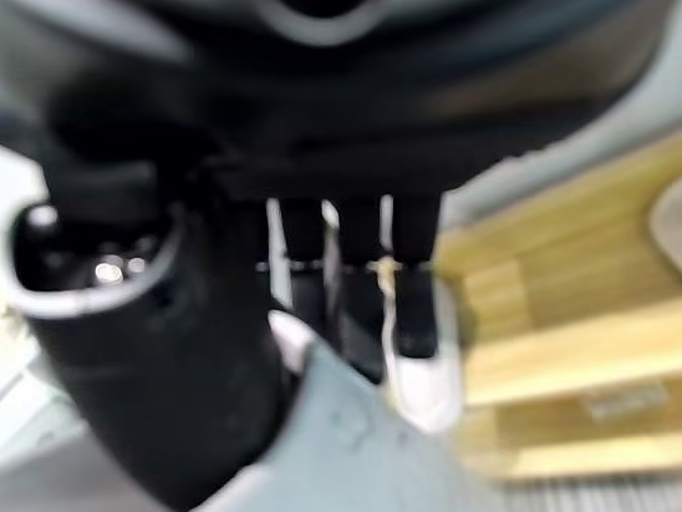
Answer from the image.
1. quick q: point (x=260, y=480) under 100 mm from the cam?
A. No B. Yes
B.
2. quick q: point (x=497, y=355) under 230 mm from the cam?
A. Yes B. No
B.
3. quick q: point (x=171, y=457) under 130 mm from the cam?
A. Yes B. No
A.
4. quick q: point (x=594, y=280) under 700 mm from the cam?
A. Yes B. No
A.
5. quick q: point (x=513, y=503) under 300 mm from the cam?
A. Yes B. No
B.
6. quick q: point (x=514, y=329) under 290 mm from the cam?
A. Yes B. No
B.
